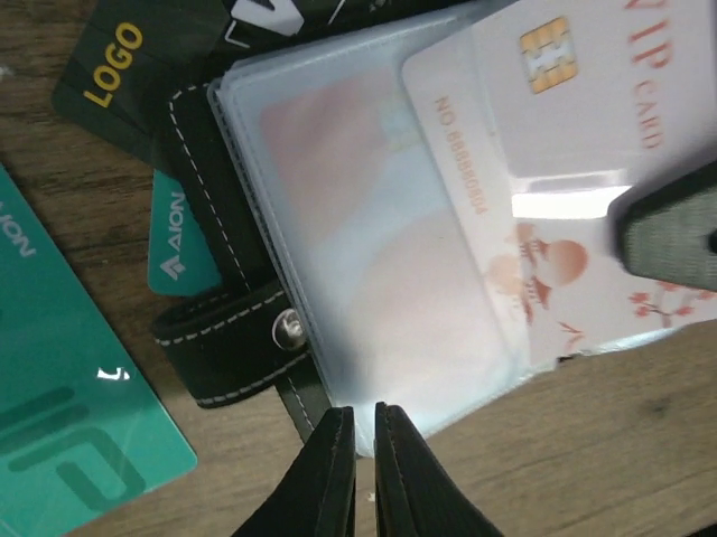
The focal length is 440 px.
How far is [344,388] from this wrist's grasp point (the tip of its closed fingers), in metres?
0.011

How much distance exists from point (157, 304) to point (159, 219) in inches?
0.75

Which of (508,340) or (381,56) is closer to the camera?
(381,56)

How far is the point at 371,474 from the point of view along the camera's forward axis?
0.427 feet

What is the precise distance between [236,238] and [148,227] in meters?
0.018

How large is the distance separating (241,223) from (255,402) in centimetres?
4.8

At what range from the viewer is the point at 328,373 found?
9.8 centimetres

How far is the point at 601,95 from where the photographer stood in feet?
0.278

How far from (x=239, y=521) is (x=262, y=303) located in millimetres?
73

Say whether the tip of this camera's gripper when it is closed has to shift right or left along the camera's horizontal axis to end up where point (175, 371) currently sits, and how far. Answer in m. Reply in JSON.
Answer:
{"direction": "left", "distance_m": 0.040}

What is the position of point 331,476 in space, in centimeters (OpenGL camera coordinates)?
(-0.5, -2.9, -6.3)

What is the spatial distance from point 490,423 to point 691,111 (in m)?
0.099

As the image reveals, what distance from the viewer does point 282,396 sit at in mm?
110

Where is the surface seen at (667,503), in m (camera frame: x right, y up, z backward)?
(0.132, -0.101, -0.189)

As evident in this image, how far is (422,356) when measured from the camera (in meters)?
0.099

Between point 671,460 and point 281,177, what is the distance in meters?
0.196

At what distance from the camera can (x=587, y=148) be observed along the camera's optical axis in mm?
89

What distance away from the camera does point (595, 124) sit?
0.286 feet

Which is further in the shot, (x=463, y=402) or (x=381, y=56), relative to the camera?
(x=463, y=402)

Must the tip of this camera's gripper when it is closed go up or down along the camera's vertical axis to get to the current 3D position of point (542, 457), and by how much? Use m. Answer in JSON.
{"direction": "down", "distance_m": 0.030}

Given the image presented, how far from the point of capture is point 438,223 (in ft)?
0.298

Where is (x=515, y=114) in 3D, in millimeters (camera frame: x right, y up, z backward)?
(30, 31, -87)

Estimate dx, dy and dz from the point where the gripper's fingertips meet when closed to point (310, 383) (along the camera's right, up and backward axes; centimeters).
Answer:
(-1.3, 0.8, -0.9)

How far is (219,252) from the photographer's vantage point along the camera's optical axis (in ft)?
0.297

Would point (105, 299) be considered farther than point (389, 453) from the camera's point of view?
Yes
